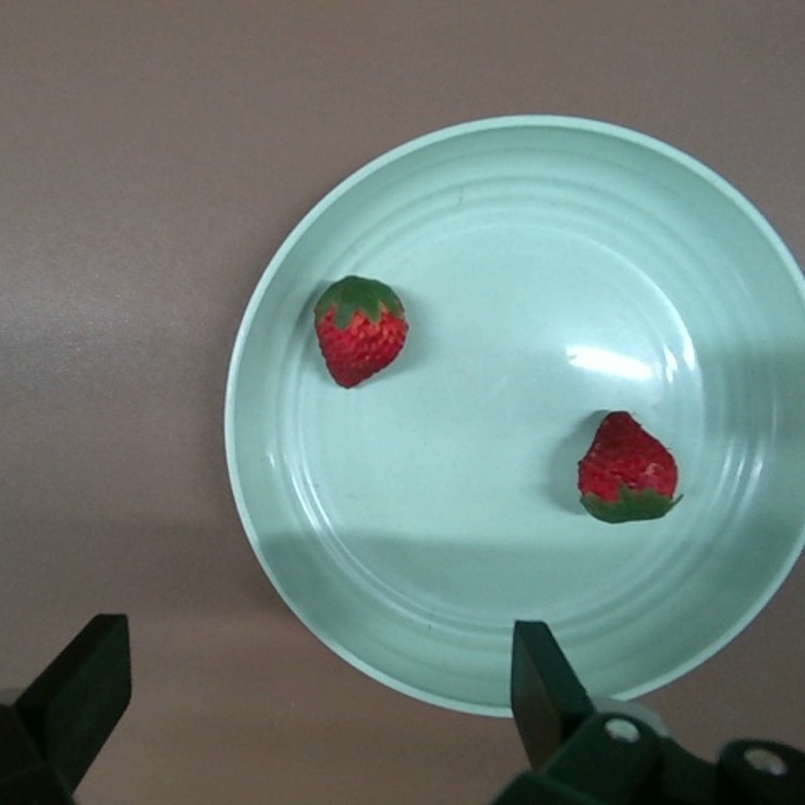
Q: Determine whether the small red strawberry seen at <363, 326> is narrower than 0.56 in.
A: no
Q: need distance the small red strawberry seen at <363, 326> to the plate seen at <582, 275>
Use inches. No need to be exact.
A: 3 in
